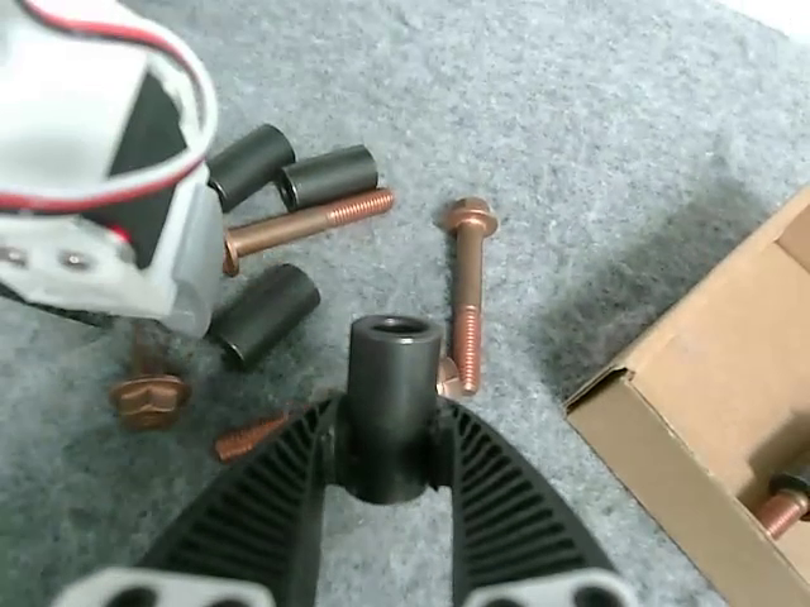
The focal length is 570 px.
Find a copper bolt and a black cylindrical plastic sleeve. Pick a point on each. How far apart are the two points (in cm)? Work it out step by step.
Copper bolt: pixel (262, 234), depth: about 18.7 cm
Black cylindrical plastic sleeve: pixel (319, 180), depth: about 20.0 cm
Difference in the image plane: about 2.6 cm
Depth difference = 20.0 - 18.7 = 1.3 cm
Total distance = sqrt(difference in the image plane^2 + depth difference^2) = sqrt(2.6^2 + 1.3^2) = 2.9 cm
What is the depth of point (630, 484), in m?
0.180
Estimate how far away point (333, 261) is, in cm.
20.0
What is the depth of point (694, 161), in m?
0.276
